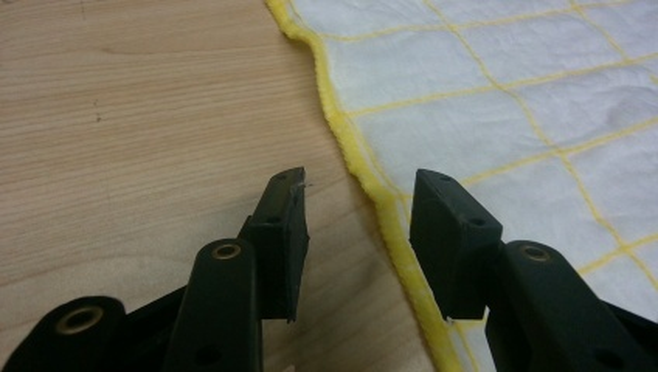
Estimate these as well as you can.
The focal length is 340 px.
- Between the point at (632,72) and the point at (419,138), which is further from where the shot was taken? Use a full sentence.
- Seen from the camera, of the point at (419,138) and the point at (632,72) the further one is the point at (632,72).
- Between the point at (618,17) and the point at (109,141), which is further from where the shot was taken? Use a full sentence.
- Seen from the camera, of the point at (109,141) and the point at (618,17) the further one is the point at (618,17).
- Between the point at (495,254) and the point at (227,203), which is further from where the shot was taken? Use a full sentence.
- Seen from the camera, of the point at (227,203) and the point at (495,254) the further one is the point at (227,203).
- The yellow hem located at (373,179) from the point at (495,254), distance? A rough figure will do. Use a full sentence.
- A string stretched from the yellow hem located at (373,179) to the point at (495,254) would measure 3 inches.
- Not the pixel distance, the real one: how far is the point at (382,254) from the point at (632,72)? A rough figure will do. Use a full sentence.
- Measured in 3D, the distance from the point at (382,254) to the point at (632,72) is 7 inches.
